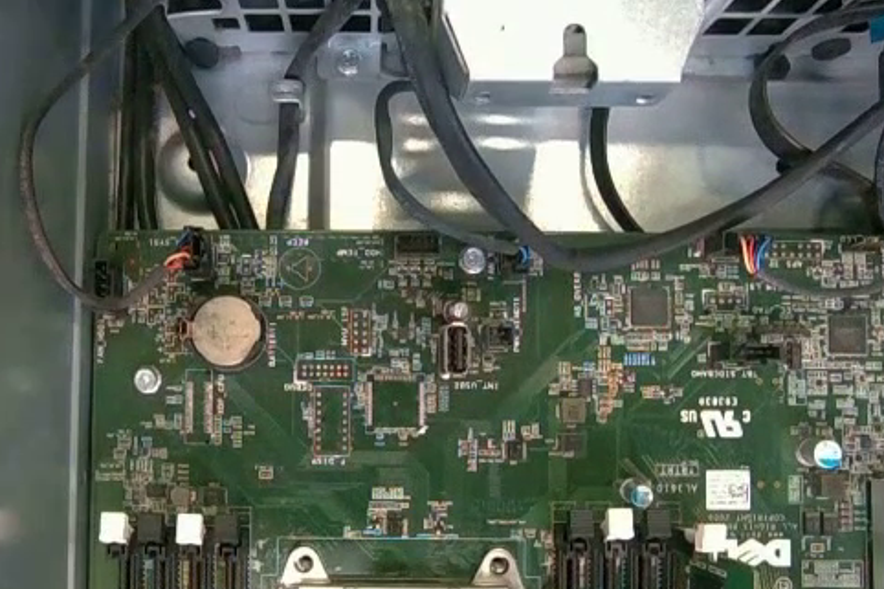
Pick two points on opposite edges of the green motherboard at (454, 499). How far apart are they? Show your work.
Real span ≈ 22.6 cm
Opposite edges: (93, 494), (874, 505)
Span in pixels = √((874 - 93)² + (505 - 494)²) = 781 px
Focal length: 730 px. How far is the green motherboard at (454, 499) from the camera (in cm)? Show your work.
Distance = focal length · real span / span in pixels = 730 · 22.6 / 781 = 21.1 cm
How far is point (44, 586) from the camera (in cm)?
18.9
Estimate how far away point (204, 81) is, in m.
0.23
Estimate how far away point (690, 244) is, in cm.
21.3
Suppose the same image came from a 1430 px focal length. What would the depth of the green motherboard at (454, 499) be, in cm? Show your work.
Distance = focal length · real span / span in pixels = 1430 · 22.6 / 781 = 41.4 cm
